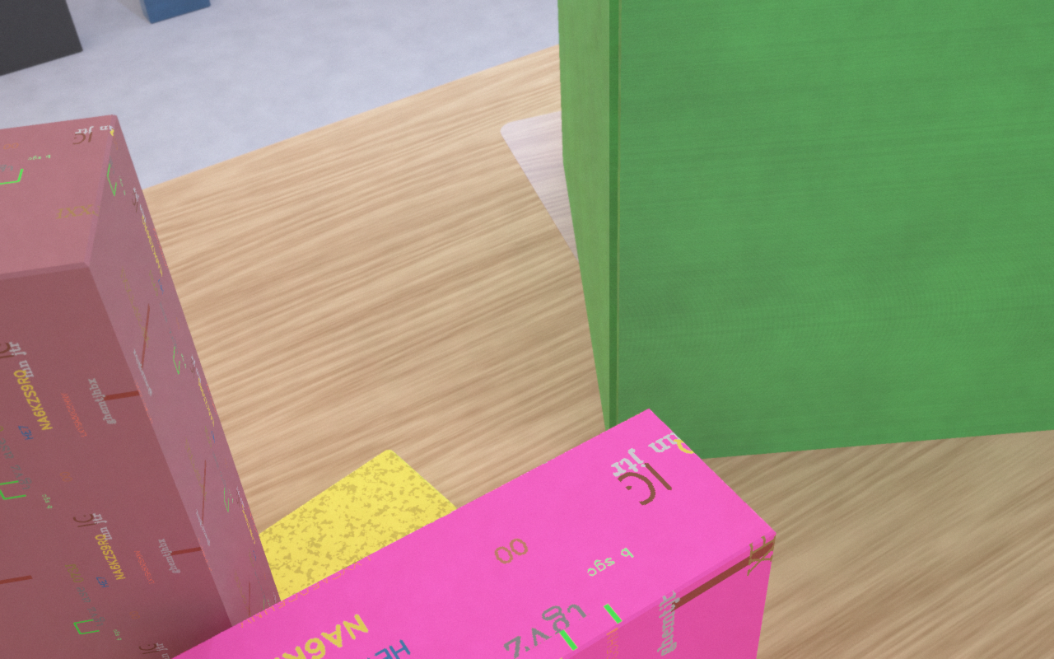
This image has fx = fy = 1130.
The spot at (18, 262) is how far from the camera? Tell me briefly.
Roughly 218 mm from the viewpoint.
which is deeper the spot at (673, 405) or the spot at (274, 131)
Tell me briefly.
The spot at (274, 131) is more distant.
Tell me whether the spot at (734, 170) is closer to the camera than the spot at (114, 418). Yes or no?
No
